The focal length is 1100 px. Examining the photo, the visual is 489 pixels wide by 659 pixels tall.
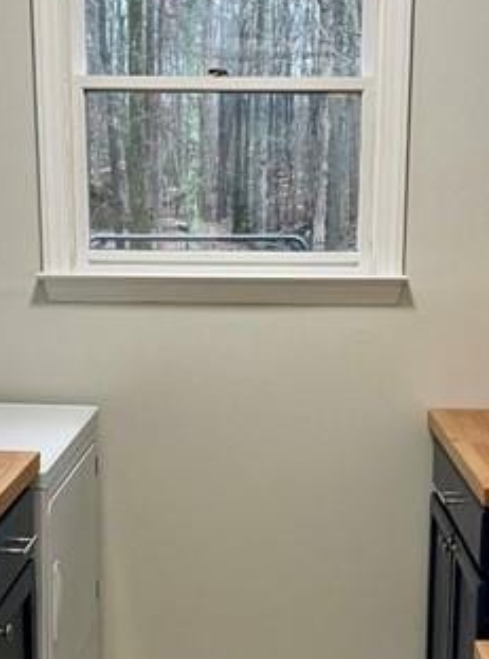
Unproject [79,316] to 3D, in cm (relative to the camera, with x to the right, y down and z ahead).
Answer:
(-44, -3, 296)

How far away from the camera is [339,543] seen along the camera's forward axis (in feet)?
9.93

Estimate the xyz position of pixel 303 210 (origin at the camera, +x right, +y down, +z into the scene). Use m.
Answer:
(0.16, -0.32, 3.01)

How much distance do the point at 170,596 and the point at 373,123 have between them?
1.41m

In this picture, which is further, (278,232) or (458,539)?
(278,232)

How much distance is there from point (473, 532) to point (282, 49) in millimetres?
1382

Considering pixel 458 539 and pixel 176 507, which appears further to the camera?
pixel 176 507

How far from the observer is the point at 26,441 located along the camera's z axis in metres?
2.55

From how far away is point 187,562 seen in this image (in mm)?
3038

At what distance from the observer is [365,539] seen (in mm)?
3024

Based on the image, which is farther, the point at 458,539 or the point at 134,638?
the point at 134,638

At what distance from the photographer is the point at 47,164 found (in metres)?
2.91

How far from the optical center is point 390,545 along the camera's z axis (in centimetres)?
302

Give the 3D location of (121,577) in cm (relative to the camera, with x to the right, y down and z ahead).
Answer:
(-35, 70, 304)

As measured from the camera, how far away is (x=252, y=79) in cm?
295

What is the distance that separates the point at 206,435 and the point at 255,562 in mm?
390

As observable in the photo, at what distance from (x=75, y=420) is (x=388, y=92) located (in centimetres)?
117

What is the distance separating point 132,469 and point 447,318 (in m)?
0.95

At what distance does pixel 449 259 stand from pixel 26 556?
1375 mm

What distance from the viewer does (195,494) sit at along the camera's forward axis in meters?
3.02

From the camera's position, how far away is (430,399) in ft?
9.75
